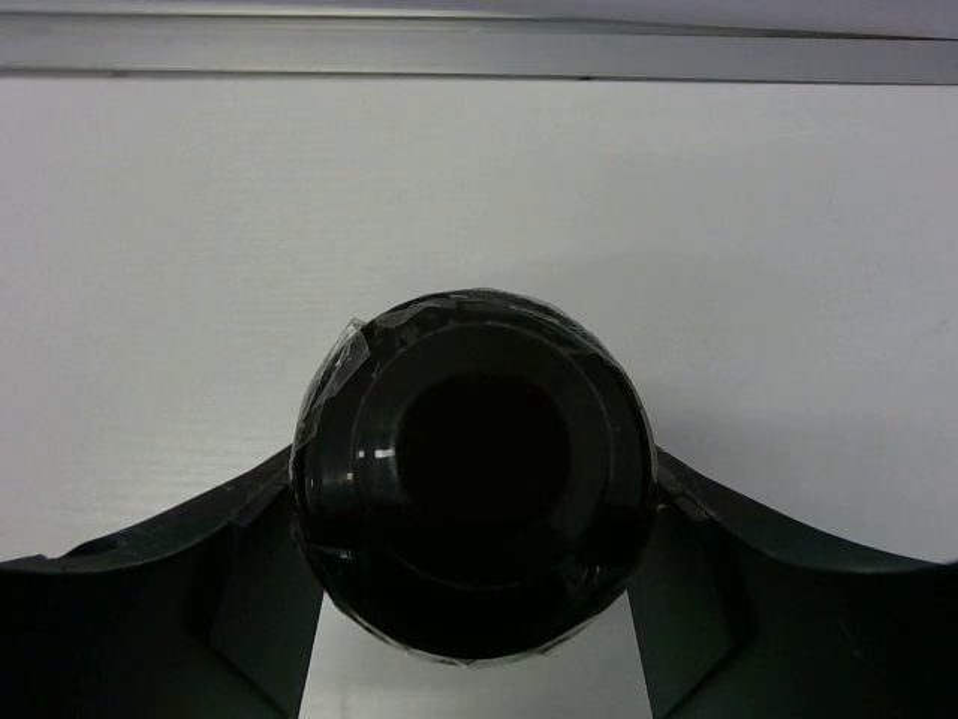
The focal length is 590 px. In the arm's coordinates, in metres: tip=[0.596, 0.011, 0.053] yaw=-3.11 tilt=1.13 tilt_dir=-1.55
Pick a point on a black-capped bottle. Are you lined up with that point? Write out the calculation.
Black-capped bottle: pixel (472, 450)
Going straight down, the gripper lands at: (473, 439)
Error right in the picture ≈ 0.000 m
Error up in the picture ≈ -0.009 m
Picture right, in the arm's axes = (cos(yaw), sin(yaw)) = (cos(-3.11), sin(-3.11)) = (-1.000, -0.032)
Picture up, in the arm's axes = (-sin(yaw), cos(yaw)) = (0.032, -1.000)
Move = error right × picture right + error up × picture up = 0.000 × (-1.000, -0.032) + (-0.009) × (0.032, -1.000) = (0.000, 0.009) m
Target = tip + move = (0.596, 0.011) + (0.000, 0.009) = (0.596, 0.020) m
Length of the move = √(0.000² + 0.009²) = 0.009 m
Lined up (within 0.02 m)? 0.009 < 0.02, so yes
